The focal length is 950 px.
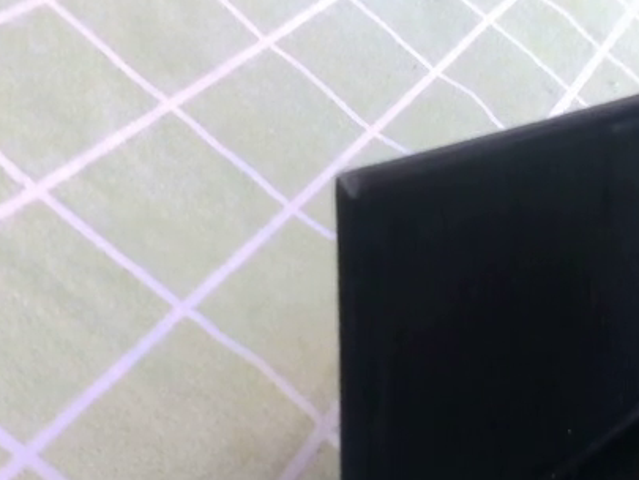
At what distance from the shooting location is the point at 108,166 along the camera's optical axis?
0.22 metres

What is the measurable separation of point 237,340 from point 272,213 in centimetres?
4.0

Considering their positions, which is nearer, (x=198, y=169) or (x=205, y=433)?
(x=205, y=433)

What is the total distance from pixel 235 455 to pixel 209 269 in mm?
45

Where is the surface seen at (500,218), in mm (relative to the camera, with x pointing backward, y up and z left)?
(-130, 3, -25)

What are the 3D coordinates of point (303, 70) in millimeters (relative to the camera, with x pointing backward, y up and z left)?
(-270, 47, 4)

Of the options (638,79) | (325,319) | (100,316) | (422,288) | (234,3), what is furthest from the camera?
(638,79)

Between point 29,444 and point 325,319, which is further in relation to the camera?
point 325,319

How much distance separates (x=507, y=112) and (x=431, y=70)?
0.094 ft

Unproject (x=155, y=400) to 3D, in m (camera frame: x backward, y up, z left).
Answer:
(-0.184, -0.031, 0.031)

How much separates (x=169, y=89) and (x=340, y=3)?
81mm

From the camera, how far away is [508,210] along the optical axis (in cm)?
13.1

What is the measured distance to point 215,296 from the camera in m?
0.21

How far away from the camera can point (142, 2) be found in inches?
10.03

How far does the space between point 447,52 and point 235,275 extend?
13.4 centimetres

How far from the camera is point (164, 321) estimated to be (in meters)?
0.20

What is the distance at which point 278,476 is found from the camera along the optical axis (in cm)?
18.6

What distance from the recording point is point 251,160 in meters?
0.24

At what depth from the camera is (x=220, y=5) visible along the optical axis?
27.0 centimetres

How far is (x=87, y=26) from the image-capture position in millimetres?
240

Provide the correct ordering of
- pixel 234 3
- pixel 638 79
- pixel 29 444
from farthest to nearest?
1. pixel 638 79
2. pixel 234 3
3. pixel 29 444

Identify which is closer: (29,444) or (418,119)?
(29,444)
